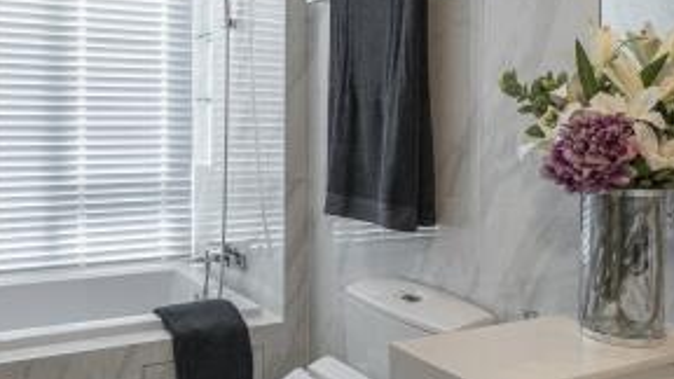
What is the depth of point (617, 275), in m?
1.138
